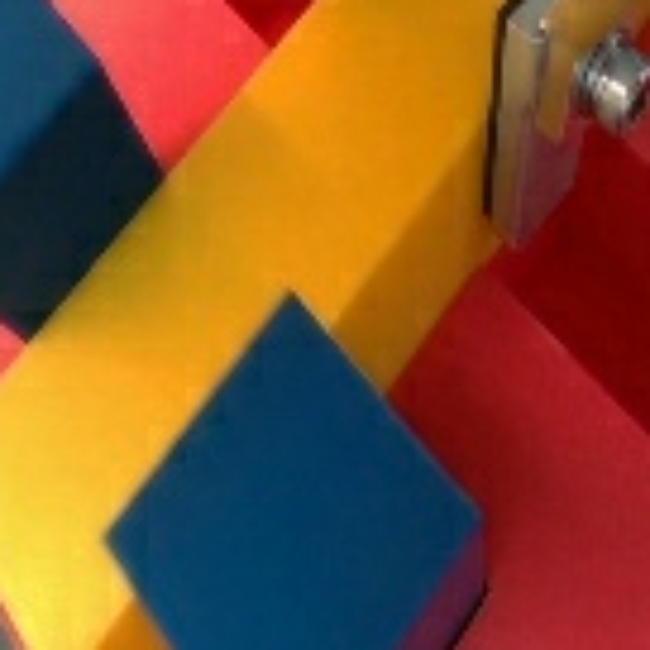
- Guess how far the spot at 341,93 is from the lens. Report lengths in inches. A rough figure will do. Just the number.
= 5
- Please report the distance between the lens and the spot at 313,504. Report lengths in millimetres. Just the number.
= 82
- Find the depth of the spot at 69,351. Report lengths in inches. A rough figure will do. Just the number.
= 5
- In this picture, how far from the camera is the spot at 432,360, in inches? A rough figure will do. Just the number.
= 6
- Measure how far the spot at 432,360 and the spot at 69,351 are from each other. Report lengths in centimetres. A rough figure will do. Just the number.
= 6
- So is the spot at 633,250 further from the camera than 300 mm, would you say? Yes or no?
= no
